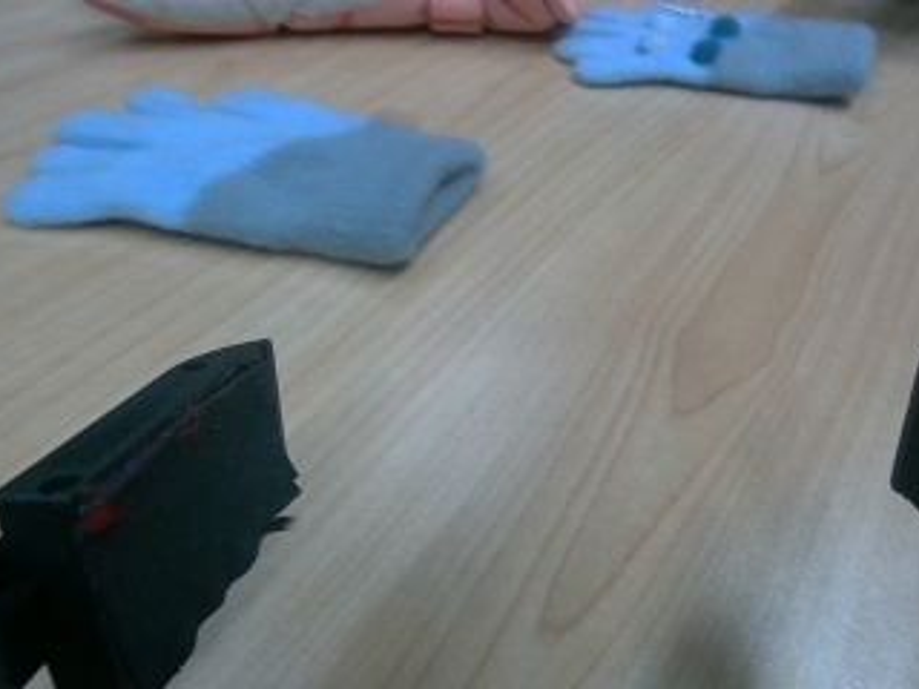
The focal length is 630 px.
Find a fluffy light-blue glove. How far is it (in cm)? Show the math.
Location: (262, 170)
Opposite edges: (50, 147), (470, 193)
Apparent size = √((470 - 50)² + (193 - 147)²) = 423 px
Physical size ≈ 13.2 cm
Depth = focal length · physical size / apparent size = 630 · 13.2 / 423 = 19.7 cm
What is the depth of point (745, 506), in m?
0.133
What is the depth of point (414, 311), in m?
0.165
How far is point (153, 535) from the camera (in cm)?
6.3
